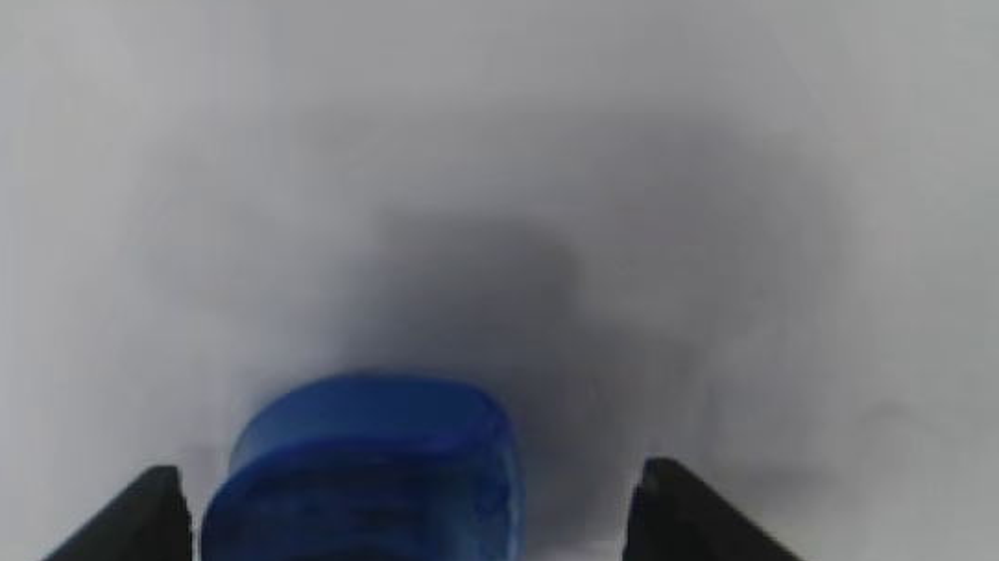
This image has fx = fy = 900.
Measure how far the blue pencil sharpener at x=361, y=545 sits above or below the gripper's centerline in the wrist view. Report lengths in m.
0.004 meters down
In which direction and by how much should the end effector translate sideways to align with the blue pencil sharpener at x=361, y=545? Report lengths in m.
0.006 meters left
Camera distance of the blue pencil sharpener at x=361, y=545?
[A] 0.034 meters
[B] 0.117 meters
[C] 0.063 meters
[B]
